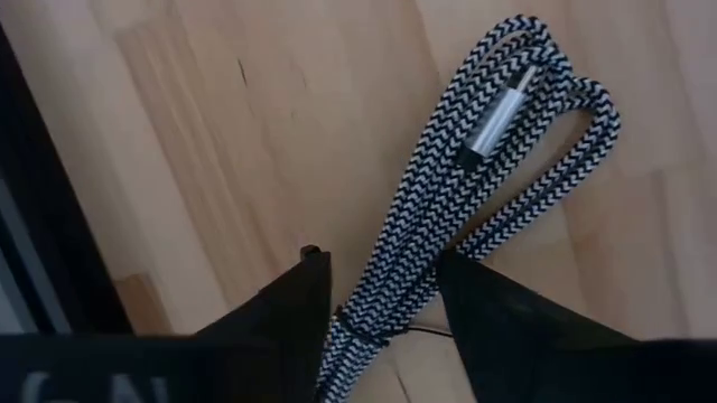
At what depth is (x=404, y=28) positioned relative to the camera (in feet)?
0.30

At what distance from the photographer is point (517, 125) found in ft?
0.28

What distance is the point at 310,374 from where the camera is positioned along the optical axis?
7.7 centimetres

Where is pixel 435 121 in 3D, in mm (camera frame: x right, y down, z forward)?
(17, -20, 85)

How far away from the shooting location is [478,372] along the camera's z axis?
3.19 inches

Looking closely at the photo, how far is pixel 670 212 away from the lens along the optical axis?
91mm

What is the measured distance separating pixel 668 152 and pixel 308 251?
0.10 meters

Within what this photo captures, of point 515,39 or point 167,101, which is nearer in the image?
point 515,39

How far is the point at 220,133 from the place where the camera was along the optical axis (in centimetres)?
10.2

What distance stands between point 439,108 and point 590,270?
0.06 meters

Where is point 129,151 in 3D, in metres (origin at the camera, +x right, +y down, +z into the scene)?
(-0.068, -0.016, 0.106)

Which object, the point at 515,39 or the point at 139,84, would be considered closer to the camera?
the point at 515,39

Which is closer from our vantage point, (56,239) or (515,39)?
(515,39)

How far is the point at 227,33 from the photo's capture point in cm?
9.6

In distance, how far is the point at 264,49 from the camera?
0.10 m

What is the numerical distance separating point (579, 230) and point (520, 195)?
0.02m

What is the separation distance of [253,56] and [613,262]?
0.11 meters

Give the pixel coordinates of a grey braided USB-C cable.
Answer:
[471,191]
